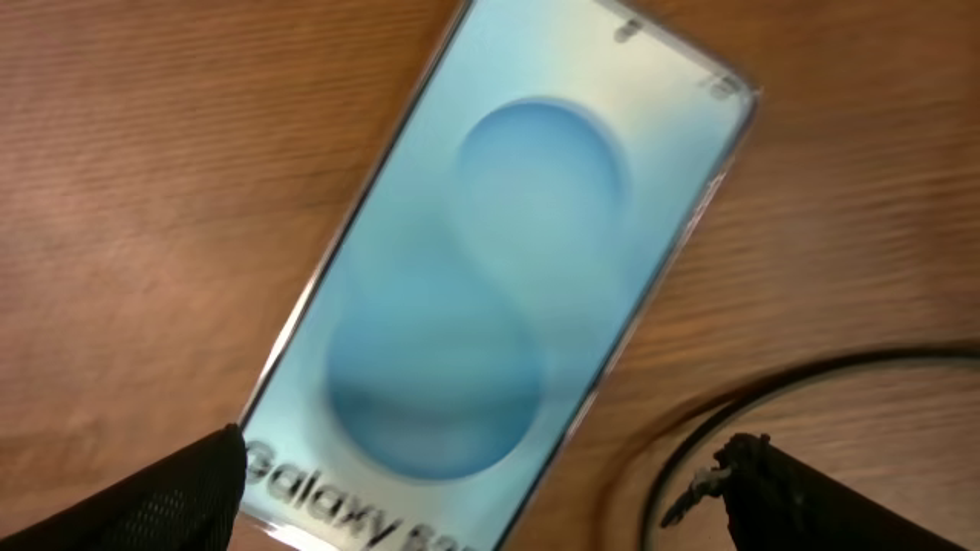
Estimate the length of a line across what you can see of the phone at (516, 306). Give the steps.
Actual size ≈ 7.1 cm
Edges: (351, 215), (613, 360)
Apparent size = √((613 − 351)² + (360 − 215)²) = 299 px
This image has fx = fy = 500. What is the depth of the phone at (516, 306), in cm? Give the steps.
Depth = focal length × actual size / apparent size = 500 × 7.1 / 299 = 11.9 cm
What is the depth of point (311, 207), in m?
0.119
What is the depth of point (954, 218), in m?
0.132
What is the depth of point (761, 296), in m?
0.129
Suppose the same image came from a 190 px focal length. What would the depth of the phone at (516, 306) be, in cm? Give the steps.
Depth = focal length × actual size / apparent size = 190 × 7.1 / 299 = 4.5 cm
